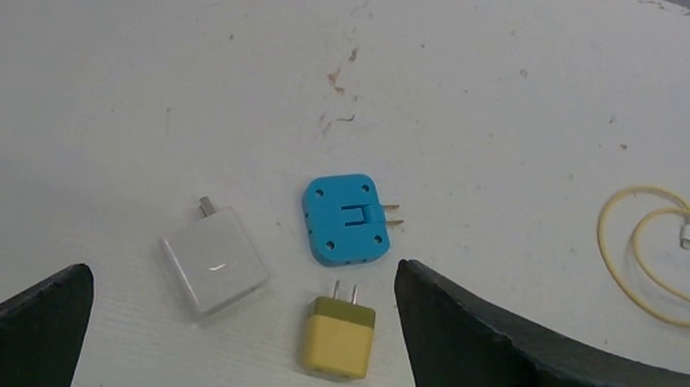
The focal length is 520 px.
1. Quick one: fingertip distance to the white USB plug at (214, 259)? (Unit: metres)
0.189 meters
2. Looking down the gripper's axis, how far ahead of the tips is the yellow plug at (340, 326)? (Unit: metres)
0.070 meters
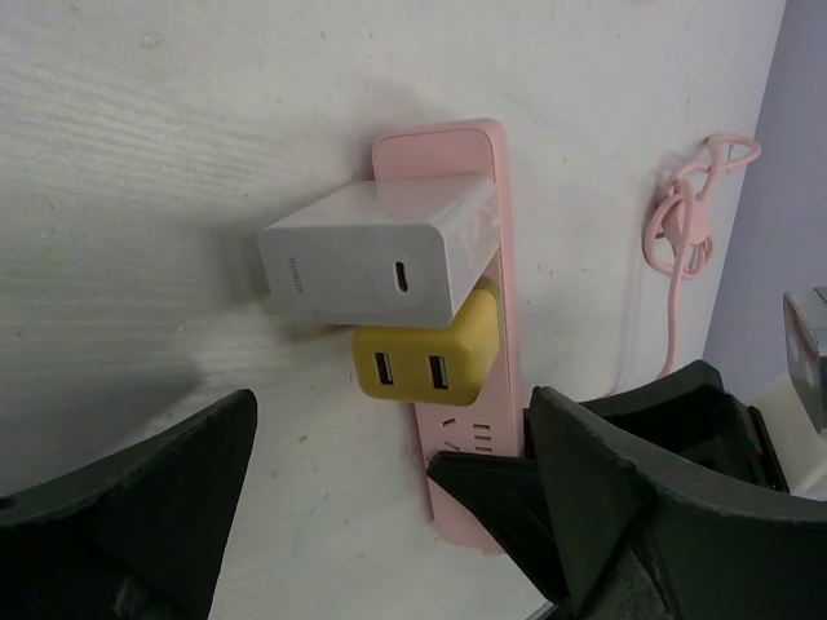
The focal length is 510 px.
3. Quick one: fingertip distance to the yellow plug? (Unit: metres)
0.012 meters
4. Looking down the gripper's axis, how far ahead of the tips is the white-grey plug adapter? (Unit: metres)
0.014 meters
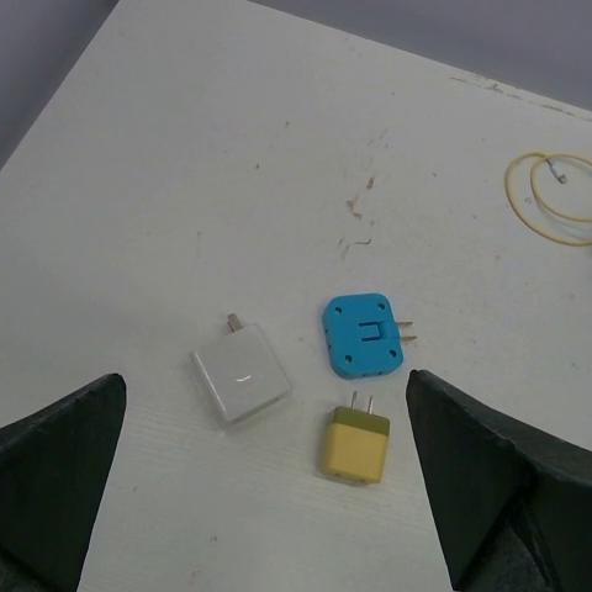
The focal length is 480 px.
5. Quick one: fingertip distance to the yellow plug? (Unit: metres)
0.199 meters
